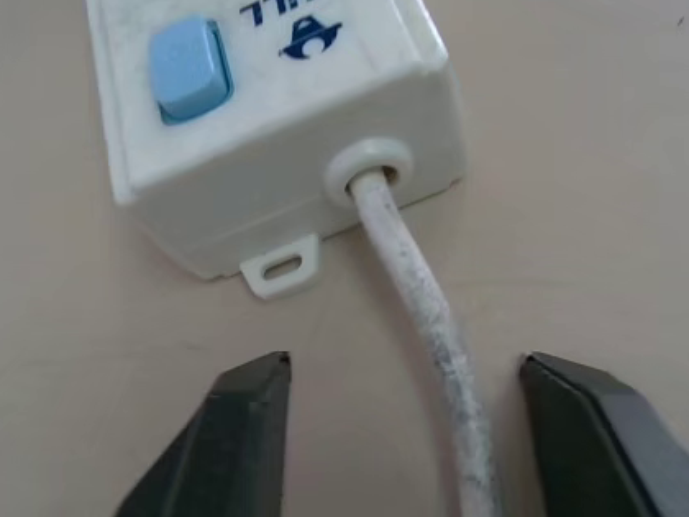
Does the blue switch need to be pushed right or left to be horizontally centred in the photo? right
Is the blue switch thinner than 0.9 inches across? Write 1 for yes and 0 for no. 1
